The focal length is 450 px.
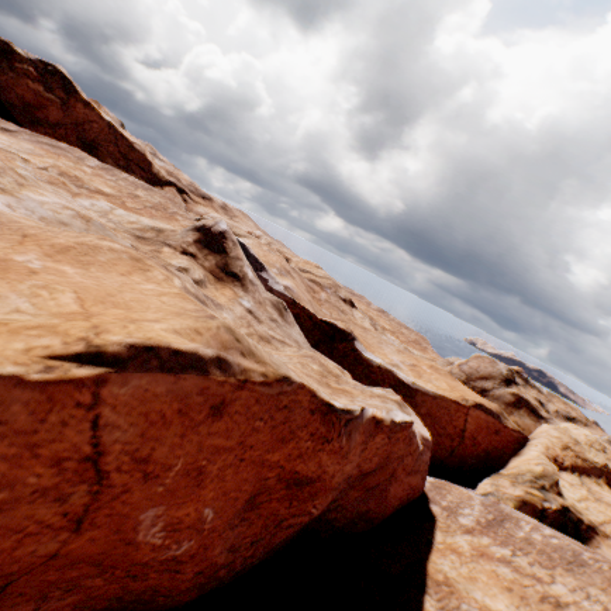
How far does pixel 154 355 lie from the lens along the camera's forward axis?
25.0 ft

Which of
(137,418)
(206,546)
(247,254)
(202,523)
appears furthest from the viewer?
(247,254)

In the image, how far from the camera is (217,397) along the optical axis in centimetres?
874

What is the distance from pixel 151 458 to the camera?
8.01 m

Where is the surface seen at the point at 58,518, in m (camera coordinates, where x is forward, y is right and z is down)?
(7.50, -4.10, 3.49)

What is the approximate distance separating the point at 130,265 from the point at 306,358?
32.8 feet

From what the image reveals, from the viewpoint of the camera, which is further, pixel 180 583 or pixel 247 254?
pixel 247 254

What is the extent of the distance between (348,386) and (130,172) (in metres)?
41.3

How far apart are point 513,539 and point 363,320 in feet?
87.5

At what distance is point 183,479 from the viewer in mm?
8803

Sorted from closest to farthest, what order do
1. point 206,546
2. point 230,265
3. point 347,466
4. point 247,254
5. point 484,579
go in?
1. point 206,546
2. point 347,466
3. point 484,579
4. point 230,265
5. point 247,254

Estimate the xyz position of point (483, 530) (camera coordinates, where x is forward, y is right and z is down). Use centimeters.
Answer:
(2211, 767, 971)

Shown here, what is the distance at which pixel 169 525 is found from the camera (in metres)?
9.36

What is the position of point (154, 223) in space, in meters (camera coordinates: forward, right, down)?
(28.23, -9.96, -5.42)

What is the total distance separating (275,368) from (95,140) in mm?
45870

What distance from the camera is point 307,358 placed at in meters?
20.1

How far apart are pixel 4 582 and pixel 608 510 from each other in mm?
35133

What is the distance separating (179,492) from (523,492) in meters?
26.7

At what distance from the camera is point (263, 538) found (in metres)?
14.4

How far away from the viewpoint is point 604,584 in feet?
64.6

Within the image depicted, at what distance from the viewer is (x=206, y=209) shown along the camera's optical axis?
56.8m

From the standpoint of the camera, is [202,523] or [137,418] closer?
[137,418]

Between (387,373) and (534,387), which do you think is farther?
(534,387)
